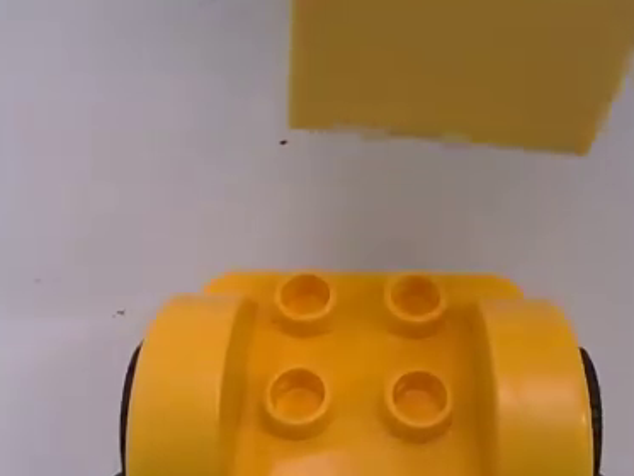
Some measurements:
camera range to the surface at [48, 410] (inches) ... 4
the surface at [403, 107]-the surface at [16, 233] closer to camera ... surface at [403, 107]
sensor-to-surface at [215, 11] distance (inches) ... 7
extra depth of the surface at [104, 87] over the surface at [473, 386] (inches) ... 3
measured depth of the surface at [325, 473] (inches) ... 3
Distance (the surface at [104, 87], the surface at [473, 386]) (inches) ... 5
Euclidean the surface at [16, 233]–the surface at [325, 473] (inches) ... 3
